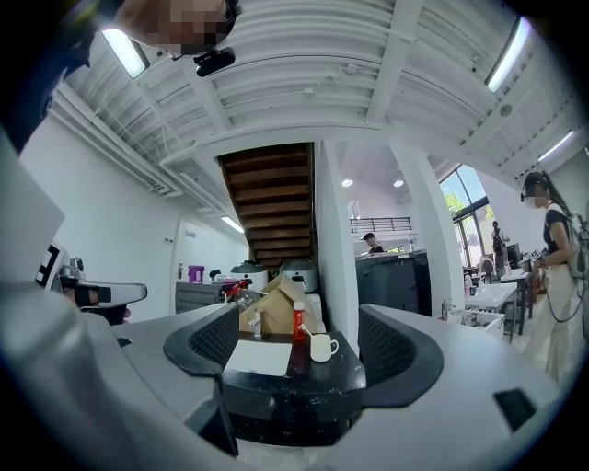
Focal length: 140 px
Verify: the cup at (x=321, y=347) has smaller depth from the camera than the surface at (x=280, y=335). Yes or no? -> Yes
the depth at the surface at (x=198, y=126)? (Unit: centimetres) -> 120.4 cm
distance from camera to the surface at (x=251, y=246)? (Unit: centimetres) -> 275.9 cm
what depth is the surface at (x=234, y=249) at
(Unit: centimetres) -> 424.1 cm
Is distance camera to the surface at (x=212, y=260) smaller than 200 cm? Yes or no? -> No
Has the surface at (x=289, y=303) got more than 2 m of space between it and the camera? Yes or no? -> No
